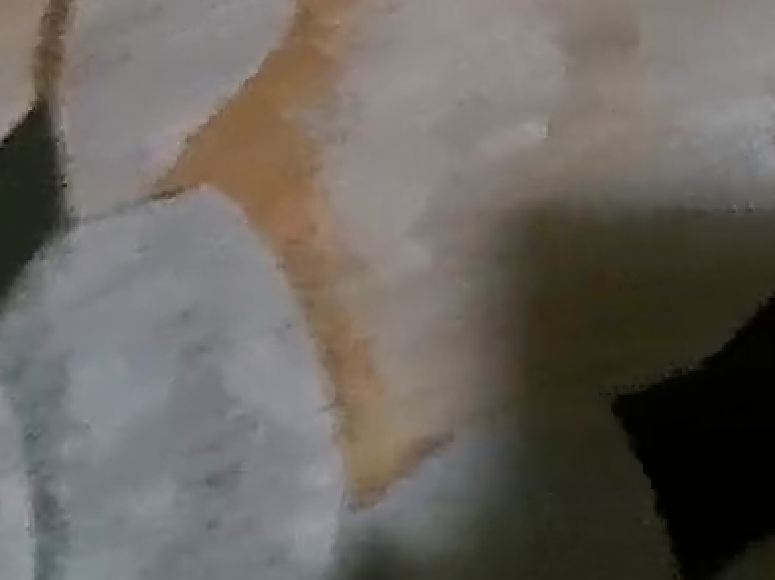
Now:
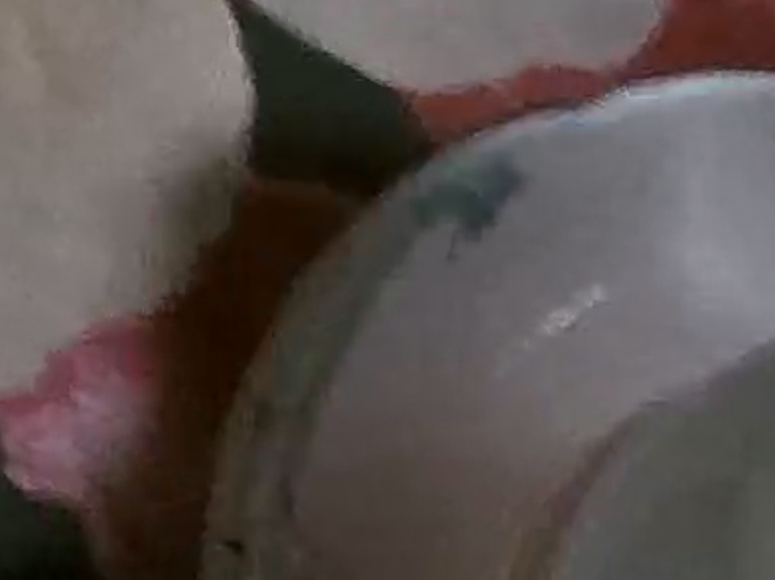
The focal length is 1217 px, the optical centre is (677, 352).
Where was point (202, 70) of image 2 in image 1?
out of view
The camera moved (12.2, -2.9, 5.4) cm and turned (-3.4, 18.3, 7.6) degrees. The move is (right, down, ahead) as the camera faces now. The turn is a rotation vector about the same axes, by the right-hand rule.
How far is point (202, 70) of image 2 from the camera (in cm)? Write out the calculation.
Same point in image 1: out of view, so can't triangulate
Depth by eye: about 23.0 cm
